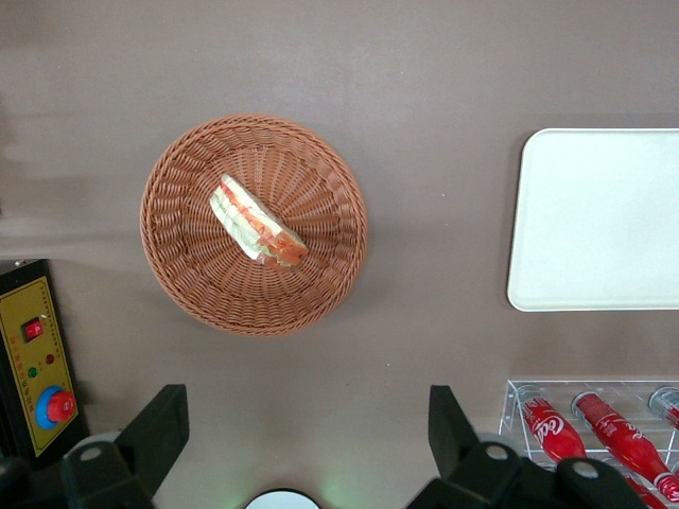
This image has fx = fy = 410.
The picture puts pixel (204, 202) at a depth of 563 mm.
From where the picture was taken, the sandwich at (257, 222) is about 480 mm away.
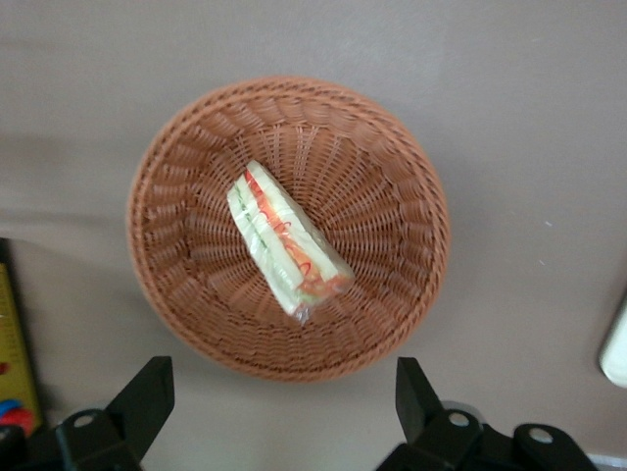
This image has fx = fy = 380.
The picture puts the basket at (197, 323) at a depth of 394 mm.
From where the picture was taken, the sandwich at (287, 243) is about 301 mm away.
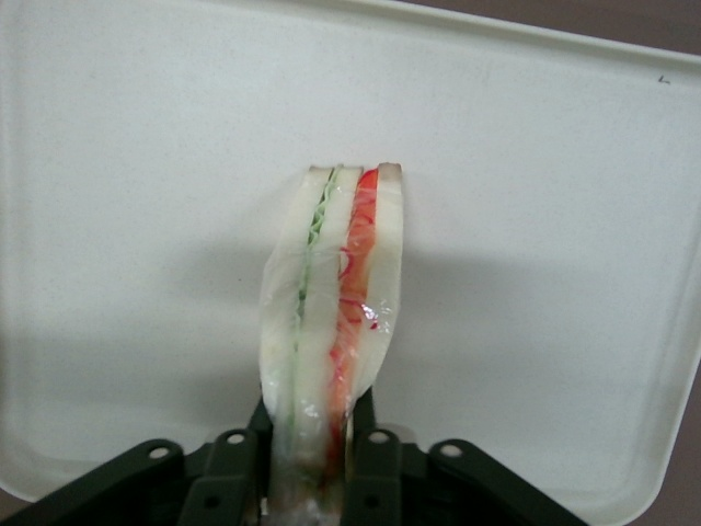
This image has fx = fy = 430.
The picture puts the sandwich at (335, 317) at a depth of 133 mm.
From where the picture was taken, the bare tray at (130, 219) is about 207 mm away.
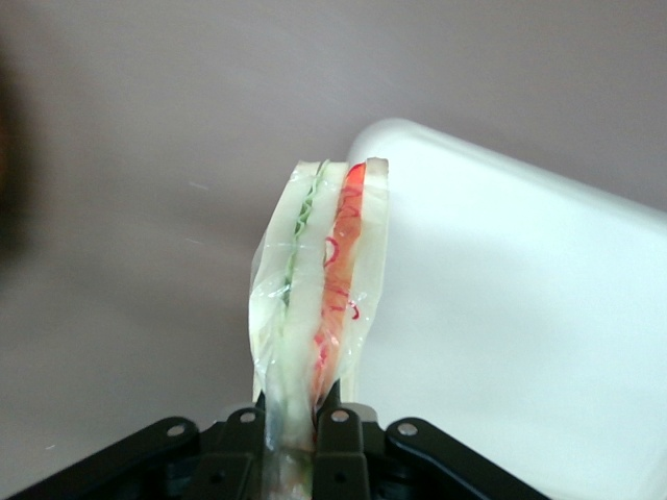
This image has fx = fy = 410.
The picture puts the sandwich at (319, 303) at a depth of 142 mm.
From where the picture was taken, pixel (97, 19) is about 269 mm away.
